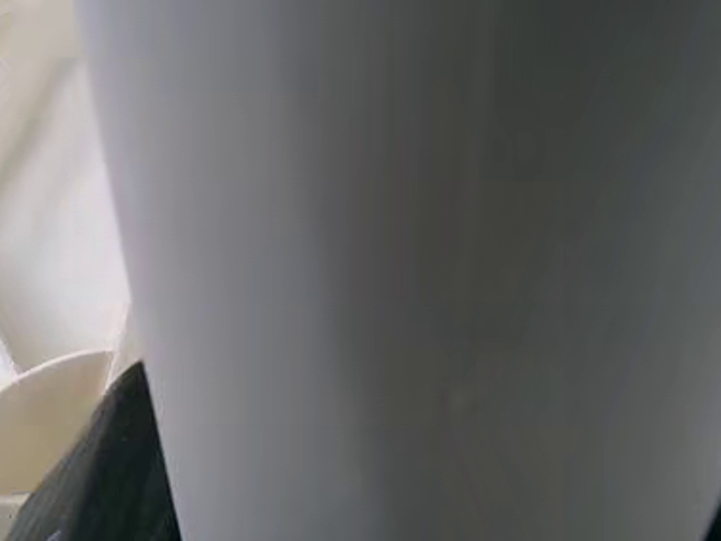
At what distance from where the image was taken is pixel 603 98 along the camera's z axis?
0.046 metres

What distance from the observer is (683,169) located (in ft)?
0.160

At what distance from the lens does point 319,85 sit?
45 mm

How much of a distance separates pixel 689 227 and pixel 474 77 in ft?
0.058

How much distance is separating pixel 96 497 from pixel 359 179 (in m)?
0.032

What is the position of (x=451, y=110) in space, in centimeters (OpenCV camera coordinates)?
(0.5, -0.9, 4.5)

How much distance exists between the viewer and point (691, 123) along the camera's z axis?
4.8cm

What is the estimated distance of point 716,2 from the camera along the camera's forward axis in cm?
4.5

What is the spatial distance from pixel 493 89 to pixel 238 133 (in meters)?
0.016

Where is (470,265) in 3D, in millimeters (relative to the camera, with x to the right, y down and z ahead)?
(7, 0, 49)

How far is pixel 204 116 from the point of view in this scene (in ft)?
0.161

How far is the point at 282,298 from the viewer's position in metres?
0.052

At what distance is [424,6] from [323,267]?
17 mm

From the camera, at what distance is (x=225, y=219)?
0.051 m

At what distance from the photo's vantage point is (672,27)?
45 mm

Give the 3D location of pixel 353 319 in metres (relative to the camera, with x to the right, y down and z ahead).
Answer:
(-0.001, 0.003, 0.051)
